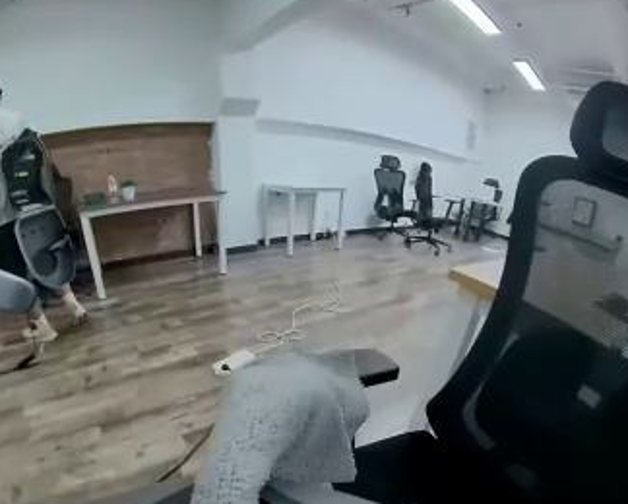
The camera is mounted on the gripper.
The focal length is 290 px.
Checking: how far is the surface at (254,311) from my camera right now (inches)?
76.1 inches.
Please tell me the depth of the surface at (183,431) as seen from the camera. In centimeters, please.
88.6 centimeters.
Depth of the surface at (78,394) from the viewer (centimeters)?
94.5 centimeters.
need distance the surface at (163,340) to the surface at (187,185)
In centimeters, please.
193.7 centimeters.
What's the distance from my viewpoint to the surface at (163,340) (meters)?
1.468 meters.
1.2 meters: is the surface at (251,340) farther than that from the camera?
Yes.
